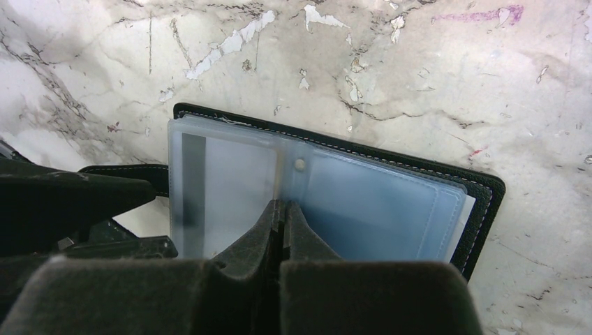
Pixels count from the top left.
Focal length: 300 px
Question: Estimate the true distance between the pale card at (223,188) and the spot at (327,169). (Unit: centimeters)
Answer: 5.5

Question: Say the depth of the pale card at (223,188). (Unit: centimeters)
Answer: 15.2

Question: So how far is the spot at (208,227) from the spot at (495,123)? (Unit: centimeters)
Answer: 13.9

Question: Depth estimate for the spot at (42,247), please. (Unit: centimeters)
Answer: 14.8

